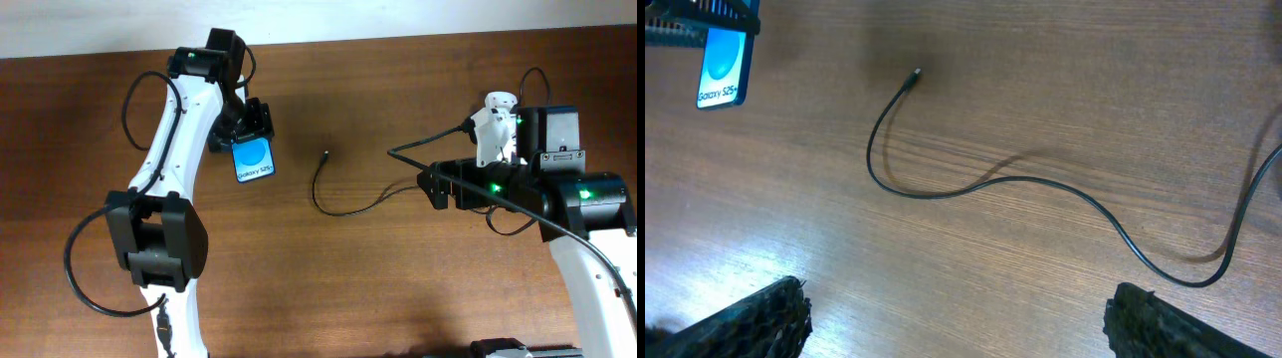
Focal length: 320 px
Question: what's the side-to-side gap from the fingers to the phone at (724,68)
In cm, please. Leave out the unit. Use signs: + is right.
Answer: -23.4

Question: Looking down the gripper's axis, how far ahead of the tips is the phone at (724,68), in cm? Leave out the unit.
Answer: 25.8

